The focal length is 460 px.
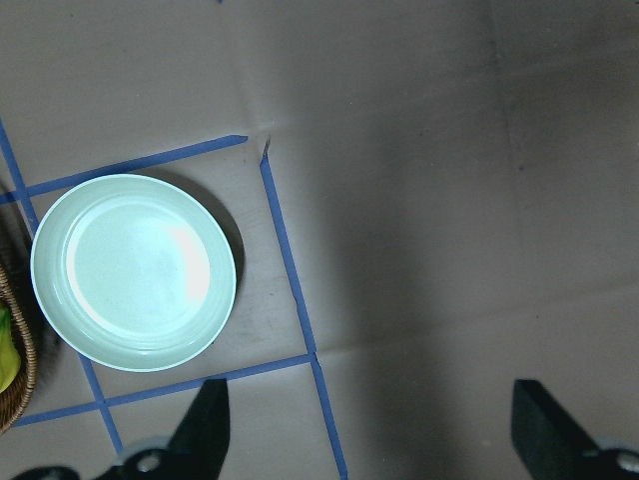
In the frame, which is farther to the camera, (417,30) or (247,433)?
(247,433)

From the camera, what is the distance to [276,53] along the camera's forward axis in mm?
432

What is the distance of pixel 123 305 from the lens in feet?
1.56

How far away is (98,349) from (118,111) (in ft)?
0.79

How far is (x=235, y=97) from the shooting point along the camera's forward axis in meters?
0.44

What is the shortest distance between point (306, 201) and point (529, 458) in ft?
1.15

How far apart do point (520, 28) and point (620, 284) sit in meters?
0.28

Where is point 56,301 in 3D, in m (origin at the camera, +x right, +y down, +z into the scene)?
(-0.266, 0.060, 0.462)

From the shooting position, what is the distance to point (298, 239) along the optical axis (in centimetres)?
46.8

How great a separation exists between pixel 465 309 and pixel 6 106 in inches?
19.49

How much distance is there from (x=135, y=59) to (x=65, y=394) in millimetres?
357

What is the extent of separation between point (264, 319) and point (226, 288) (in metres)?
0.05

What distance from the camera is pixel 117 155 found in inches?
17.69

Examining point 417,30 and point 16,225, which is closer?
point 417,30

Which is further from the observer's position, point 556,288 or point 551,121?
point 556,288

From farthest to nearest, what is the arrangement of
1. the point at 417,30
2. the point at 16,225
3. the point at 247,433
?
the point at 247,433 → the point at 16,225 → the point at 417,30

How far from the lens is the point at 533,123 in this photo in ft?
1.47

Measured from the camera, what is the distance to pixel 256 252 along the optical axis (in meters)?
0.47

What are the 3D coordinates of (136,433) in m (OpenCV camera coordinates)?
(-0.205, 0.211, 0.510)

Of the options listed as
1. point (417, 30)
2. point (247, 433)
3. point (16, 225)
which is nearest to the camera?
point (417, 30)

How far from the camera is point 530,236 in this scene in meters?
0.47

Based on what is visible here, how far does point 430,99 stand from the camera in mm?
442

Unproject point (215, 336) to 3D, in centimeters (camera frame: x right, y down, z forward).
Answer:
(-10.7, 9.4, 46.1)
